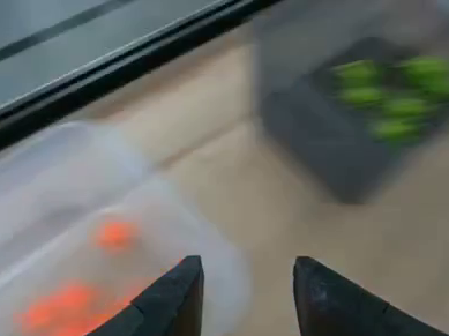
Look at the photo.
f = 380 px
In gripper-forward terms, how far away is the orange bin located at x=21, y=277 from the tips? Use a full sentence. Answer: The orange bin located at x=21, y=277 lies ahead of the gripper tips, along the gripper axis, by 12.3 cm.
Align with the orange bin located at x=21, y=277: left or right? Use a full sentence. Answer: The side of the gripper that the orange bin located at x=21, y=277 is on is the left.
